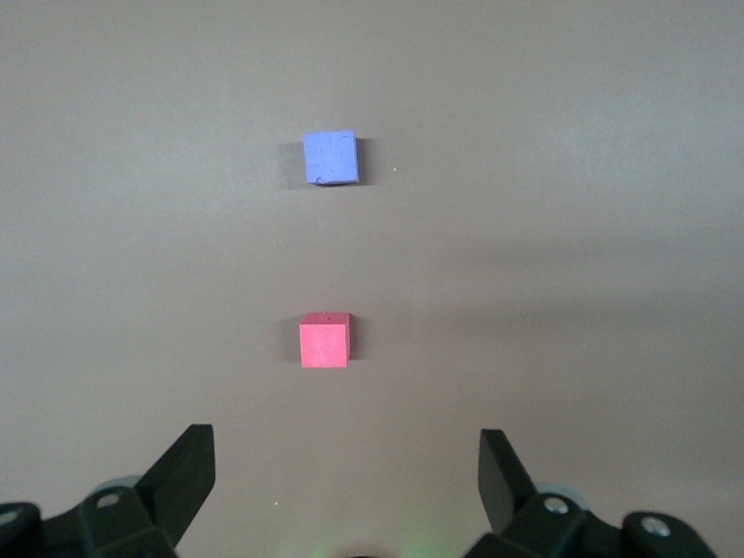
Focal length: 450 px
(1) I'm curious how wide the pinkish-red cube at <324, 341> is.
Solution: approximately 67 mm
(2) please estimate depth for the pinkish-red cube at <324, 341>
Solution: approximately 585 mm
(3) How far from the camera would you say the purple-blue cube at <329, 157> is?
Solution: approximately 544 mm
